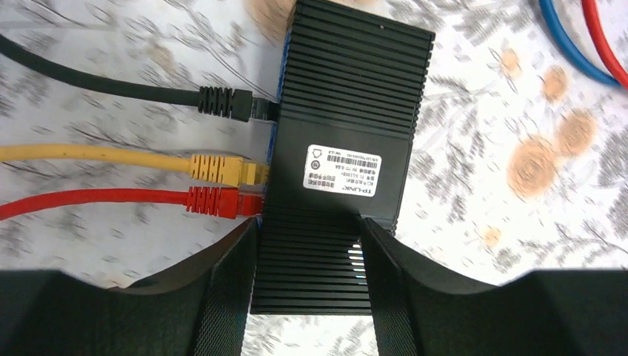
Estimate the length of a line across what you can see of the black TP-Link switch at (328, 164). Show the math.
Real span ≈ 6.4 cm
Opposite edges: (272, 153), (404, 180)
Span in the image = √((404 − 272)² + (180 − 153)²) = 135 px
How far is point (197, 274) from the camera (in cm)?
7.9
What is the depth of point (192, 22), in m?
0.144
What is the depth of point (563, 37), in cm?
19.2
